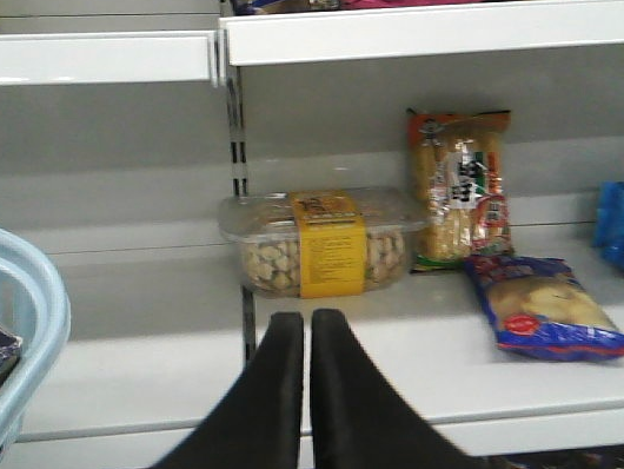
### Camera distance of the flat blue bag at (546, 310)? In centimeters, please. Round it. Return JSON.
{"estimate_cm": 56}

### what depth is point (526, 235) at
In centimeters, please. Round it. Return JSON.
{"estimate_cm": 81}

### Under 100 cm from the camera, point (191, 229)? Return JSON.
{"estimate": true}

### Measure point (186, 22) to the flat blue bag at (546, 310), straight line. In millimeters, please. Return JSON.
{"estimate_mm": 513}

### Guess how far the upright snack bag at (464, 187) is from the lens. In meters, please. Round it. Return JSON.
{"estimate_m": 0.72}

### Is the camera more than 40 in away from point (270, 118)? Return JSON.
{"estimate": false}

